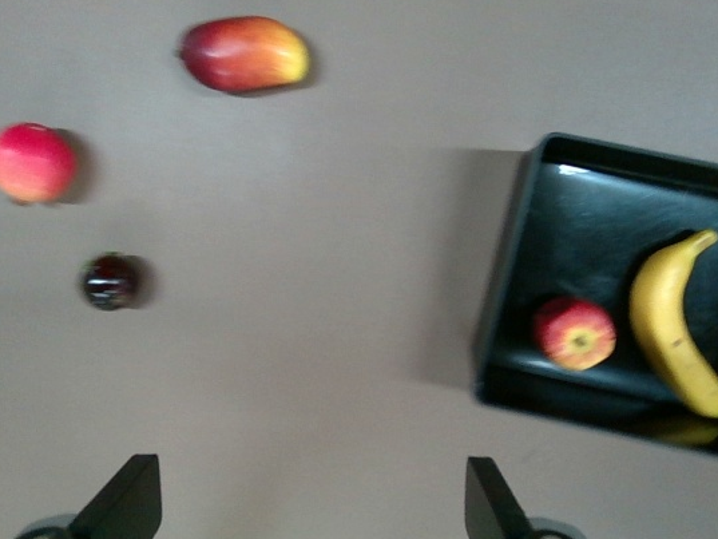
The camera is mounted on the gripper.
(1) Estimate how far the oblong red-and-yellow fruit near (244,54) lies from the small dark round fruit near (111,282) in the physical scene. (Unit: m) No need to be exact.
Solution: 0.27
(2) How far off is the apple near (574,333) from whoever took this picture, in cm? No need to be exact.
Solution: 48
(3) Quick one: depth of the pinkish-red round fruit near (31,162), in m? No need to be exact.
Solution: 0.50
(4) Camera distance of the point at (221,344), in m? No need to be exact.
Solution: 0.59
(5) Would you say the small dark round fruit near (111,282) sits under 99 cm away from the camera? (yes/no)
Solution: yes
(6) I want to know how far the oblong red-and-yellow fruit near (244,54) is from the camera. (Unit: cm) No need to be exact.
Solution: 47
